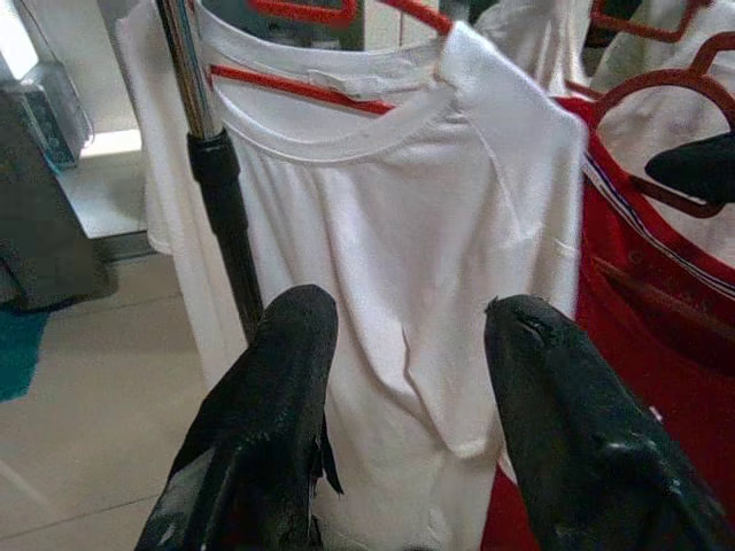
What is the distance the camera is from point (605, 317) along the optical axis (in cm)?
31.5

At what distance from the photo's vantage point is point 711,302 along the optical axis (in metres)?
0.278

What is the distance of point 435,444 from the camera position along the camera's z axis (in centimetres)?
44.9

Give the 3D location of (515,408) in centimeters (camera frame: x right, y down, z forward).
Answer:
(2.6, 2.3, 8.3)

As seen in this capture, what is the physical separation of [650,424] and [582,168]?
0.222 meters

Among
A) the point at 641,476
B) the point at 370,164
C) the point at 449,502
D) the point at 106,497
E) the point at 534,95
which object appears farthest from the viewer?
the point at 106,497

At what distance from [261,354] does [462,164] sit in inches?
8.72

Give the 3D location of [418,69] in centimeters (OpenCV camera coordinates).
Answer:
(2.6, -11.5, 25.4)

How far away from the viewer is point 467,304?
0.317m

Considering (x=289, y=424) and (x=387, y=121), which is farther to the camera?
(x=387, y=121)

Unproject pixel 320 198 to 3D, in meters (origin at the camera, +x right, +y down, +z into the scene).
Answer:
(-0.035, -0.056, 0.327)

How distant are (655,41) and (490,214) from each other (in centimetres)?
21.3

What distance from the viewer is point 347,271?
352 millimetres

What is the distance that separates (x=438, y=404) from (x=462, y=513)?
235 mm

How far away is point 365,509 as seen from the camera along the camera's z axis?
626mm

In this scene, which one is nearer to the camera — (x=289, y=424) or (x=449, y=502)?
(x=289, y=424)

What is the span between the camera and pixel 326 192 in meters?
0.323

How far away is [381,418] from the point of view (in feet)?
1.485

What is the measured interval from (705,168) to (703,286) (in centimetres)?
7.7

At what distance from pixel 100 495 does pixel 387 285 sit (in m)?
0.814

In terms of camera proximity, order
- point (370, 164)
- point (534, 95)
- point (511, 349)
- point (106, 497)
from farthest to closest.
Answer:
point (106, 497)
point (370, 164)
point (534, 95)
point (511, 349)

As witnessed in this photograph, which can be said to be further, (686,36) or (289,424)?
(686,36)

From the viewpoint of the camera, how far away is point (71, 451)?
2.942 ft
